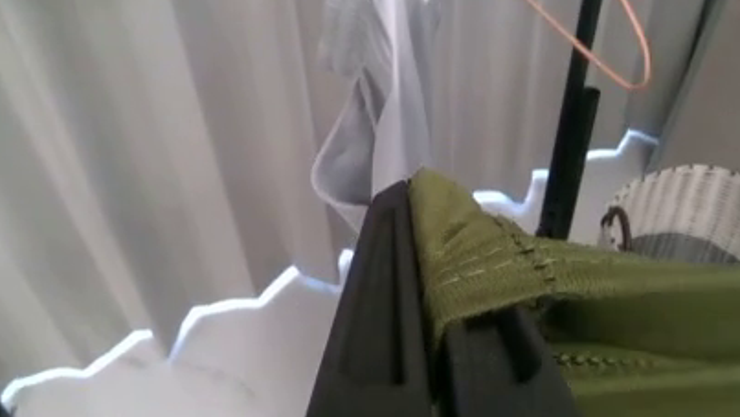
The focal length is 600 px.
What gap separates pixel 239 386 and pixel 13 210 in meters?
0.560

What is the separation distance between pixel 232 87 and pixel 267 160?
0.614 ft

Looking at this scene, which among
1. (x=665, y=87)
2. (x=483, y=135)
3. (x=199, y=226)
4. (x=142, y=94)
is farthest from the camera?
(x=665, y=87)

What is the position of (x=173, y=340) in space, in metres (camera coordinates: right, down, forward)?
(-0.448, 0.302, 1.345)

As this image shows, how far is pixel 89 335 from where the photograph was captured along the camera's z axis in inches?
50.24

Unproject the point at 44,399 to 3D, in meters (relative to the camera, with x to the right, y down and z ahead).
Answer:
(-0.693, 0.408, 1.244)

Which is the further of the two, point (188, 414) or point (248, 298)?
point (248, 298)

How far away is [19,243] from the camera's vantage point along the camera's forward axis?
1088 mm

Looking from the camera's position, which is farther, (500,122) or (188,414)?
(500,122)

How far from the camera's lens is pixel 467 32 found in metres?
1.330

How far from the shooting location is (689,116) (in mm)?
1607

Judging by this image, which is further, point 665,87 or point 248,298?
point 665,87

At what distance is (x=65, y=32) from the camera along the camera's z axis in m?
0.936

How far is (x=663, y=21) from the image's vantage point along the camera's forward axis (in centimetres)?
162.4

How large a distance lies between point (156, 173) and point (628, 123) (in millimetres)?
1400

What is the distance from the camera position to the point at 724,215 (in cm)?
107.6

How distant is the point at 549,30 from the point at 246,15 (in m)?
0.754

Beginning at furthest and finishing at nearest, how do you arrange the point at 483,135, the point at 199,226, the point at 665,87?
1. the point at 665,87
2. the point at 483,135
3. the point at 199,226

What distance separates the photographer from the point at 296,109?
3.913ft

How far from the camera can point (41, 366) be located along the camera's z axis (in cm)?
125.9

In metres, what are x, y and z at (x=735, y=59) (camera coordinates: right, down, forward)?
(0.897, -0.366, 1.464)

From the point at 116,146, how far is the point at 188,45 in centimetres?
22.9

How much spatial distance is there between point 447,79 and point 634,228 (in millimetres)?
525
